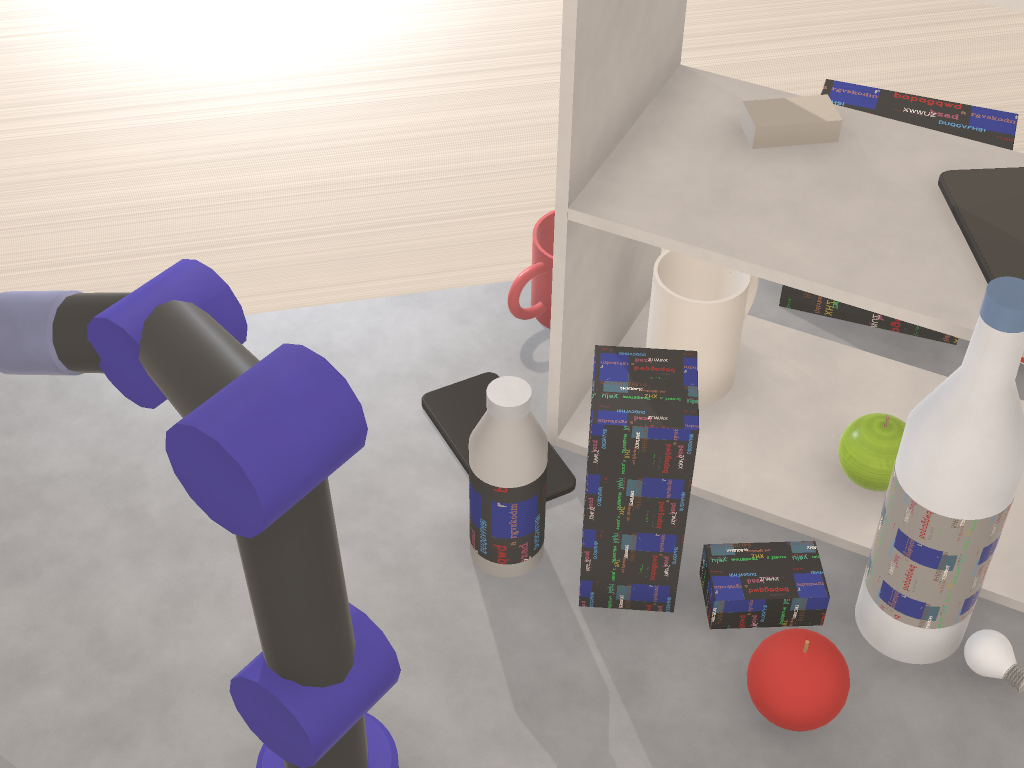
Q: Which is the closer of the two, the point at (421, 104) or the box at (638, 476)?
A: the box at (638, 476)
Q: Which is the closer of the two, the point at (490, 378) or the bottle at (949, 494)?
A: the bottle at (949, 494)
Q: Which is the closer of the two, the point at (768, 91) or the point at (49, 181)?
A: the point at (768, 91)
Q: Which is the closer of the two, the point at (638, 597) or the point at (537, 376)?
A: the point at (638, 597)
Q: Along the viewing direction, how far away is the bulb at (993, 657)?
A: about 38.8 inches
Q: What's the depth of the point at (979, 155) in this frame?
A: about 41.4 inches
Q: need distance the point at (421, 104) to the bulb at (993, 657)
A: about 33.2 inches
